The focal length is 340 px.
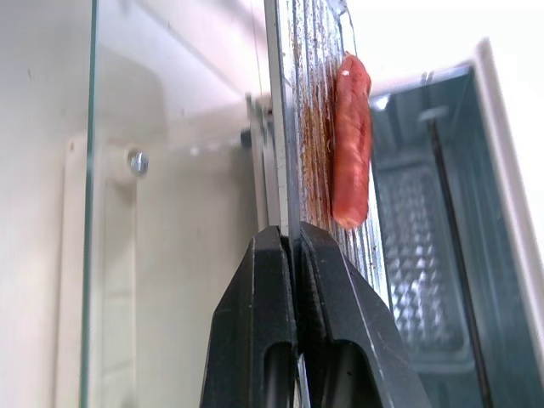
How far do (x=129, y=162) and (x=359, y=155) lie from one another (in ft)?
0.386

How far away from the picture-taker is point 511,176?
0.198 m

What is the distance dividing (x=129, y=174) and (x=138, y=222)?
25mm

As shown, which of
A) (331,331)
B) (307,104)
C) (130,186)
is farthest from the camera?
(130,186)

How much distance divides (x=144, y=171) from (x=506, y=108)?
0.704ft

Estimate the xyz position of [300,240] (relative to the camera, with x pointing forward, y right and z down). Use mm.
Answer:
(81, 8, 9)

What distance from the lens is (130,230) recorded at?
0.169 m

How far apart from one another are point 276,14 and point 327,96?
0.073m

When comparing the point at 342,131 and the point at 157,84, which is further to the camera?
the point at 157,84

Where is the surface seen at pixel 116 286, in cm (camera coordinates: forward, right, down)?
(15.5, -7.0, 3.9)

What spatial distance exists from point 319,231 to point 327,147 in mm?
65

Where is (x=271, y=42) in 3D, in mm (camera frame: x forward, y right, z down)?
(85, 1, -41)

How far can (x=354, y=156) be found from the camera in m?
0.132

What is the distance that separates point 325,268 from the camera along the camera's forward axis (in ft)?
0.228

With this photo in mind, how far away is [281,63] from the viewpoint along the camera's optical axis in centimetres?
8.5

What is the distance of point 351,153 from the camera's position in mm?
133

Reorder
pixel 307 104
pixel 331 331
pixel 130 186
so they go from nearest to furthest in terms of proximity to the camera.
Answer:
pixel 331 331 → pixel 307 104 → pixel 130 186

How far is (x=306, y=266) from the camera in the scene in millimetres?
73

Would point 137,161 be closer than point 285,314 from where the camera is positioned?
No

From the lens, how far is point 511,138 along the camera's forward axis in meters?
0.191

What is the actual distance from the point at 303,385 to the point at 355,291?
2.2cm

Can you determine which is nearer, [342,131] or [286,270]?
[286,270]

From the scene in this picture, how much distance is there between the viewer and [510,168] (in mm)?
197
